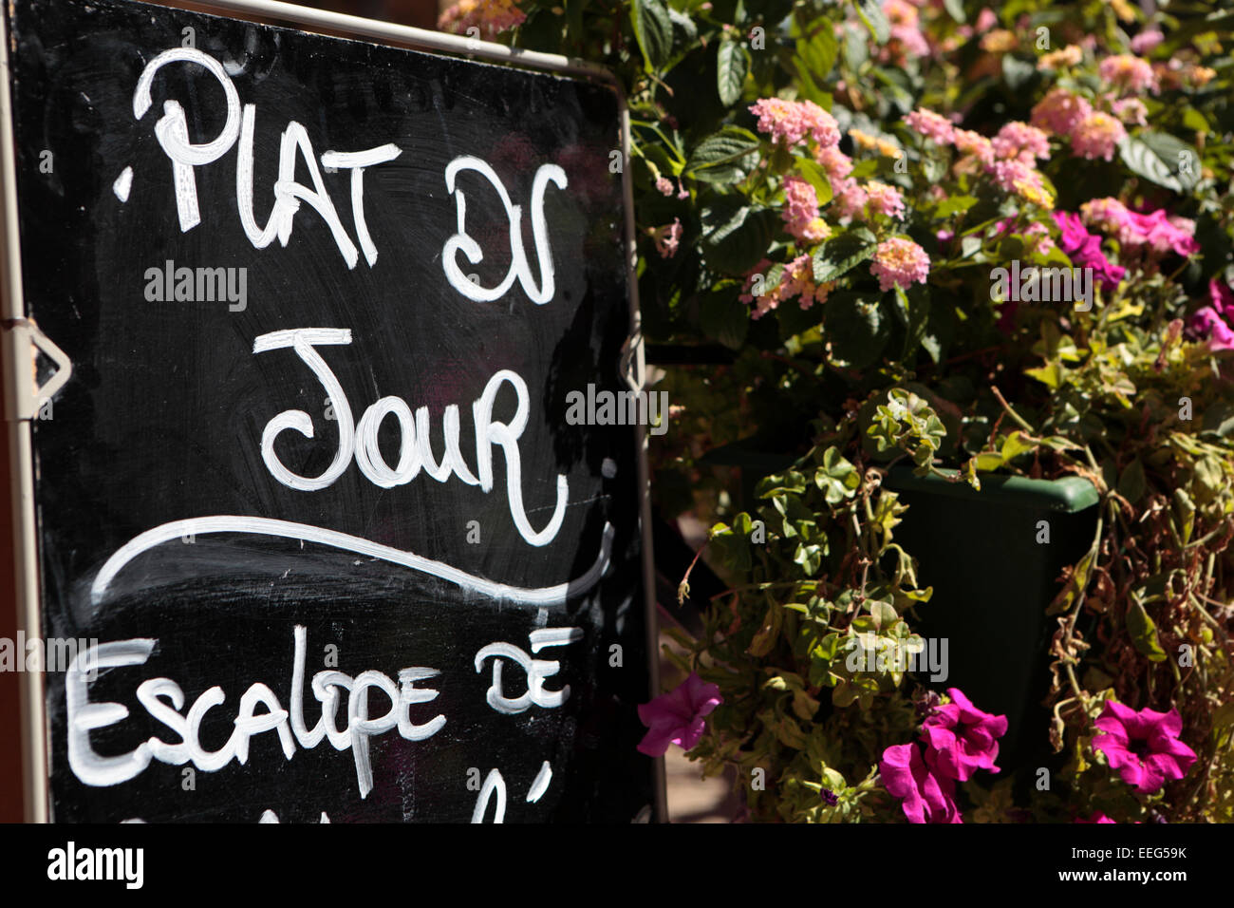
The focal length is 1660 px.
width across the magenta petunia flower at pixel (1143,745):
0.059 meters.
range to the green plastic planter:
0.992 meters.
